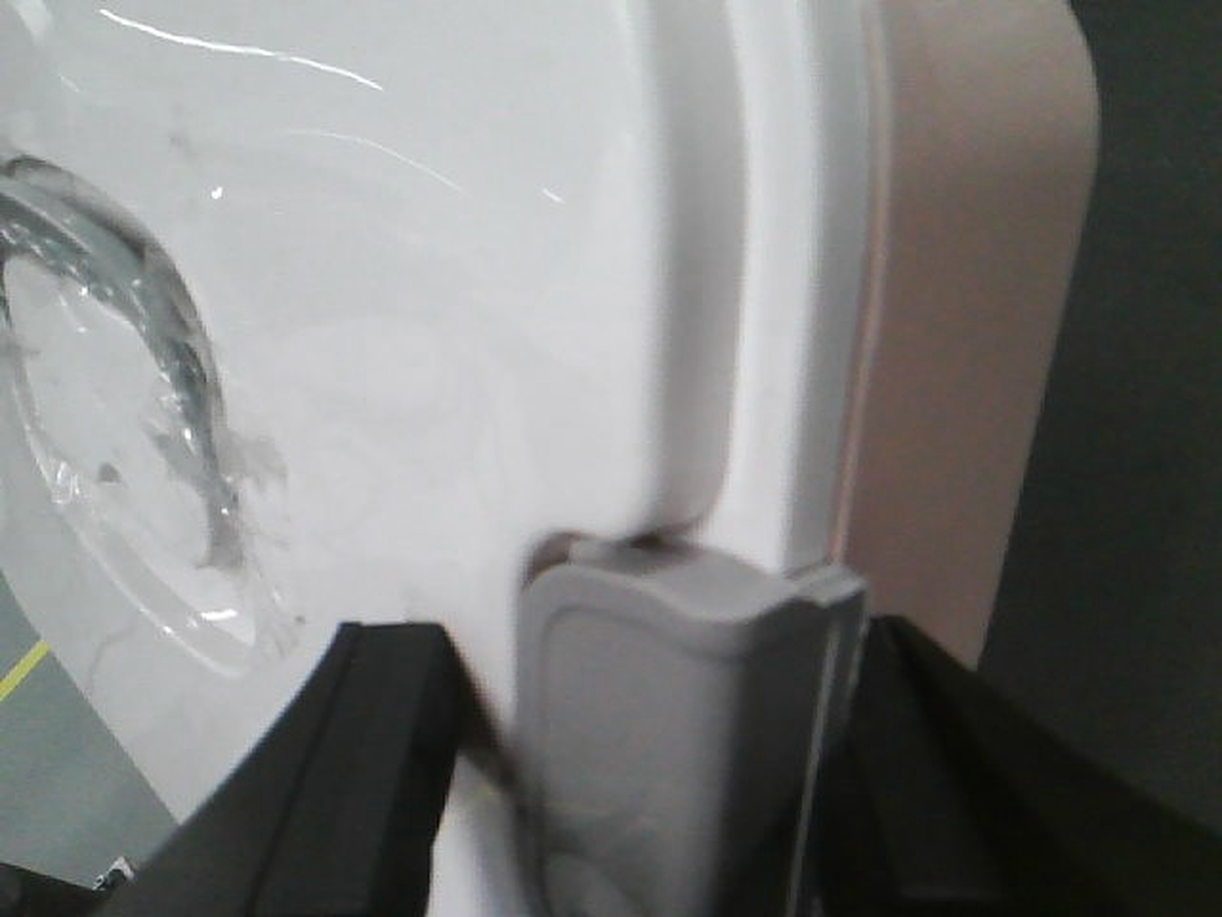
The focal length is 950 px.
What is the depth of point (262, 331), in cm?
12.5
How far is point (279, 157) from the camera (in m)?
0.108
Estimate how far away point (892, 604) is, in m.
0.098
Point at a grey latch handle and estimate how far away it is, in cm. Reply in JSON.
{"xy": [669, 709], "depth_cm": 8.2}
